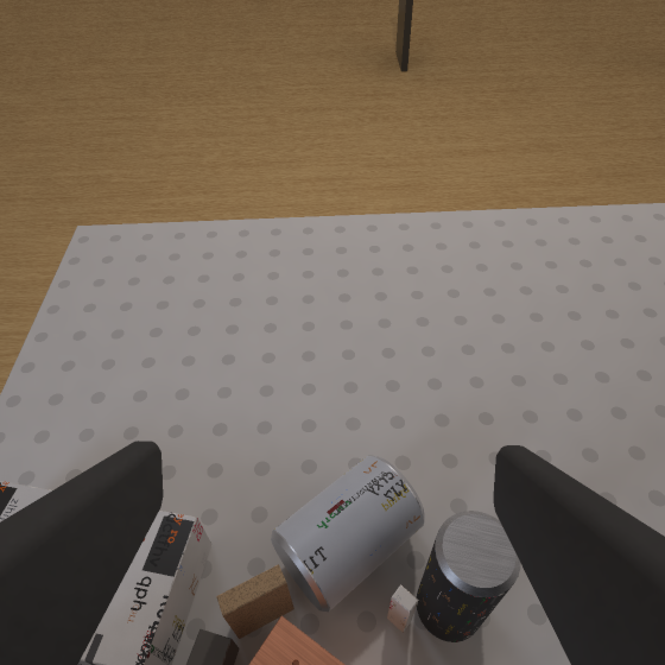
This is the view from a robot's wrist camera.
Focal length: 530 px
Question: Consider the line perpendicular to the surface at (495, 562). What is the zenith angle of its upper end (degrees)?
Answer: 0°

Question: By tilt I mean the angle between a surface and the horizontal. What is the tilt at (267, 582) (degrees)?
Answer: 1°

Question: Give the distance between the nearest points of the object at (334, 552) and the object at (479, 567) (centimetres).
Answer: 2.6 cm

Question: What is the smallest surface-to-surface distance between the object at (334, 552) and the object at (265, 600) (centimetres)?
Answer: 0.9 cm

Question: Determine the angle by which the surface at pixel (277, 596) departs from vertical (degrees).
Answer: 0°

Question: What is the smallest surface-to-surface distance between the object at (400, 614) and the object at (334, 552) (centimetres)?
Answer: 2.5 cm

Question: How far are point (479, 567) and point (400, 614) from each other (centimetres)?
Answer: 10.1 cm

